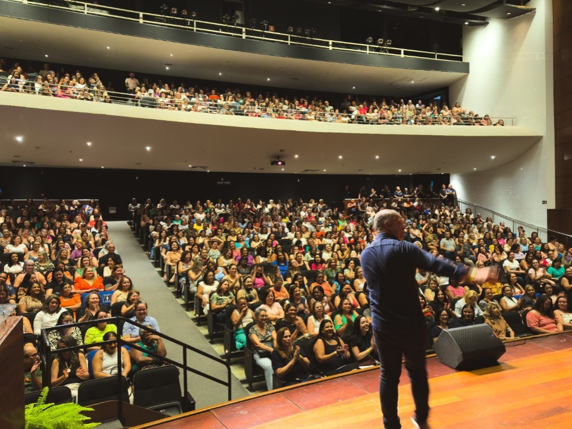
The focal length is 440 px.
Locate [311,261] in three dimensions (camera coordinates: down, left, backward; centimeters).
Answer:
(78, -42, -738)

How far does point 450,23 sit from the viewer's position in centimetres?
1509

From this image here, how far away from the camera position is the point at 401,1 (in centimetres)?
1183

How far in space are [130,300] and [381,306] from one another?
3271 millimetres

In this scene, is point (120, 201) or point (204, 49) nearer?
point (204, 49)

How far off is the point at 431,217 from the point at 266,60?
6430 mm

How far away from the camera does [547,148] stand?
12.3 metres

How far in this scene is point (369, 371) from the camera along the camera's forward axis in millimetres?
3318

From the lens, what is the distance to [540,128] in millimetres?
12398

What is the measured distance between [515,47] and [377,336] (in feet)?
44.7

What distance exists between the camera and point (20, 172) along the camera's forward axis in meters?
13.1

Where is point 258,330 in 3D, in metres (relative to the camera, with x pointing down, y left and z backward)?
(1.19, 0.28, -4.54)

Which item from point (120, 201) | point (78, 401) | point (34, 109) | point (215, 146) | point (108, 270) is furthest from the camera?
point (120, 201)

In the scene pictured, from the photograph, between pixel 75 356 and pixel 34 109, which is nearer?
pixel 75 356

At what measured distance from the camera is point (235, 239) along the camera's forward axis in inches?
336

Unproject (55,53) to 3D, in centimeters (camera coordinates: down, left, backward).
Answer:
(-431, 620, -1196)

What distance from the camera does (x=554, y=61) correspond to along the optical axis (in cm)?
1202

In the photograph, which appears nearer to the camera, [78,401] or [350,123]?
[78,401]

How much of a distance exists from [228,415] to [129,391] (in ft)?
4.95

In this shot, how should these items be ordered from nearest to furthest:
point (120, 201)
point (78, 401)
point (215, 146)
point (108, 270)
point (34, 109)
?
1. point (78, 401)
2. point (108, 270)
3. point (34, 109)
4. point (215, 146)
5. point (120, 201)

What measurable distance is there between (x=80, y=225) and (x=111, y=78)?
689cm

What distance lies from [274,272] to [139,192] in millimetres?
9408

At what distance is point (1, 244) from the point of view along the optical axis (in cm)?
693
